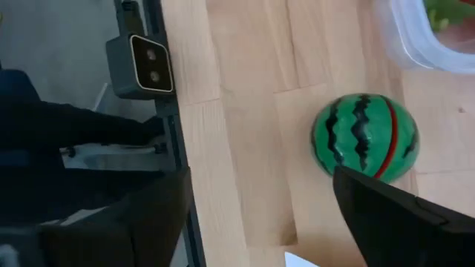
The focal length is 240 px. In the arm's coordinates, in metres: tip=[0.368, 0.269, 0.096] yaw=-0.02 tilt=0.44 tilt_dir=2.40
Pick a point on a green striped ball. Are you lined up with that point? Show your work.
Green striped ball: at (364, 137)
Where the gripper would land: (289, 148)
Offset right in the picture ~ 0.048 m
Offset up in the picture ~ 0.016 m
Picture right, in the arm's axes = (cos(yaw), sin(yaw)) = (cos(-0.02), sin(-0.02)) = (1.000, -0.020)
Picture up, in the arm's axes = (-sin(yaw), cos(yaw)) = (0.020, 1.000)
Move = offset right * picture right + offset up * picture up = 0.048 * (1.000, -0.020) + 0.016 * (0.020, 1.000) = (0.048, 0.015) m
New position = tip + move = (0.368, 0.269) + (0.048, 0.015) = (0.416, 0.284) m
Distance to move = sqrt(0.048**2 + 0.015**2) = 0.050 m
Lined up (within 0.02 m)? 0.050 >= 0.02, so no
